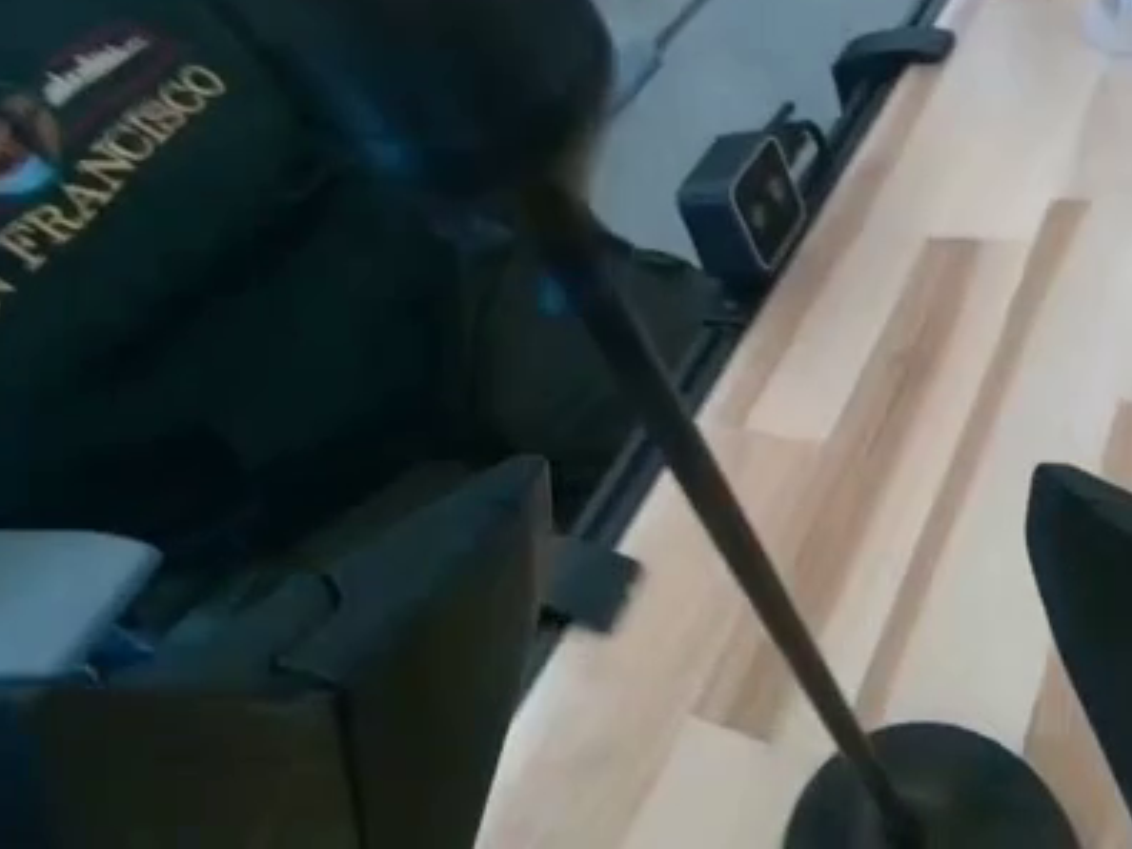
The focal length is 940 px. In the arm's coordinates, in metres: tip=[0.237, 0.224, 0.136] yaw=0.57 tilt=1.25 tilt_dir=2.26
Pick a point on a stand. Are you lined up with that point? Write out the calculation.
Stand: pixel (927, 787)
Where the gripper would land if lowered vertically: (795, 500)
Gap right in the picture ~ -0.006 m, after correcting for the viewing angle (in raw pixels, the point is right of the landing spot)
Gap up in the picture ~ 0.026 m, after correcting for the viewing angle (in raw pixels, the point is below the landing spot)
Picture right, in the arm's axes = (cos(yaw), sin(yaw)) = (cos(0.57), sin(0.57)) = (0.842, 0.540)
Picture up, in the arm's axes = (-sin(yaw), cos(yaw)) = (-0.540, 0.842)
Move = gap right * picture right + gap up * picture up = -0.006 * (0.842, 0.540) + 0.026 * (-0.540, 0.842) = (-0.019, 0.019) m
Target = tip + move = (0.237, 0.224) + (-0.019, 0.019) = (0.218, 0.243) m
Distance to move = sqrt((-0.019)**2 + 0.019**2) = 0.027 m
Lined up (within 0.02 m)? 0.027 >= 0.02, so no
